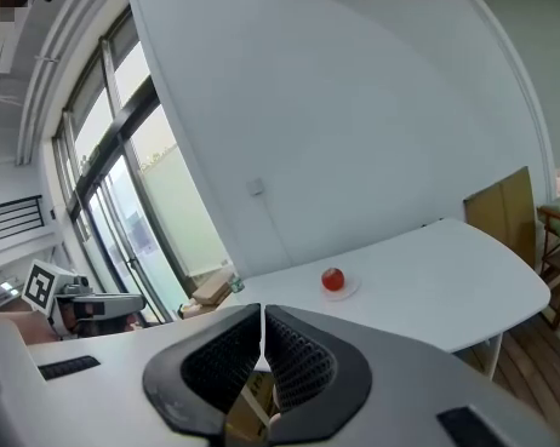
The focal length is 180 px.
1. is there an apple here
True or false?
true
2. What's the range from the camera to point <343, 154>?
~85.5 centimeters
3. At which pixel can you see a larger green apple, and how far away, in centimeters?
no larger green apple in view
4. how far away is point <207, 276> from the camera in this shot
~162.4 centimeters
